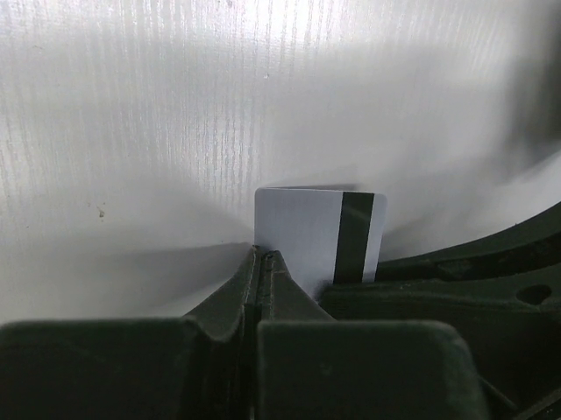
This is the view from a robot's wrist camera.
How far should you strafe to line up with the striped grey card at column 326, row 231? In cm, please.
Laterally, the striped grey card at column 326, row 231 lies away from the gripper tips by 2.5 centimetres to the right.
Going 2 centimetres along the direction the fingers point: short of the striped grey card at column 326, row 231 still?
no
